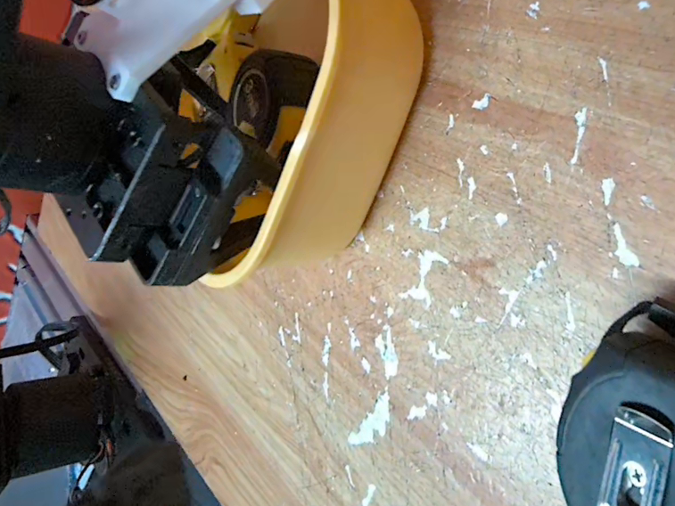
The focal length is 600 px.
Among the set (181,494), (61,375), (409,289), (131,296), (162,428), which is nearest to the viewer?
(181,494)

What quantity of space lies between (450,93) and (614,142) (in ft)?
0.29

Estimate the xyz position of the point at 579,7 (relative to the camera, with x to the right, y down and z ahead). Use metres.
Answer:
(0.095, -0.091, 0.215)

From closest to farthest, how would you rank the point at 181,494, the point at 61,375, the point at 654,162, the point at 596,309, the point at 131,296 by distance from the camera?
the point at 181,494 → the point at 654,162 → the point at 596,309 → the point at 131,296 → the point at 61,375

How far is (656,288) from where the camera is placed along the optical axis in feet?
0.64

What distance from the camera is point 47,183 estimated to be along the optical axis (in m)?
0.27

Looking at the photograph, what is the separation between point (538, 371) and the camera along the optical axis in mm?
236

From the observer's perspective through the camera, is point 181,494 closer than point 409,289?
Yes

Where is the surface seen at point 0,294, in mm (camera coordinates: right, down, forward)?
(-368, 33, 820)

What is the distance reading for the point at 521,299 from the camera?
0.24 metres

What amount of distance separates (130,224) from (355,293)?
111mm

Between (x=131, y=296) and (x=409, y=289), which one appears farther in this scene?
(x=131, y=296)

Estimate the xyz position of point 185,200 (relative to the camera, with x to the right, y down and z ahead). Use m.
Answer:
(-0.058, -0.022, 0.267)

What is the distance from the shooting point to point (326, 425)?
344 mm

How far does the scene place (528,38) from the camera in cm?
23.5

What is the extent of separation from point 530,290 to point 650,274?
0.172 ft

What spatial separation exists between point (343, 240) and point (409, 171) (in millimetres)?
47

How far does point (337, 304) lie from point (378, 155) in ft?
0.28

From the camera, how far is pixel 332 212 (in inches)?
11.51

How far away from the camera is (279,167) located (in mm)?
274

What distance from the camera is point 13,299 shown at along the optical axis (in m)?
0.80

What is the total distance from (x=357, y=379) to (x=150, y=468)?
0.749ft

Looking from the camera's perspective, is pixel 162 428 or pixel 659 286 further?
pixel 162 428
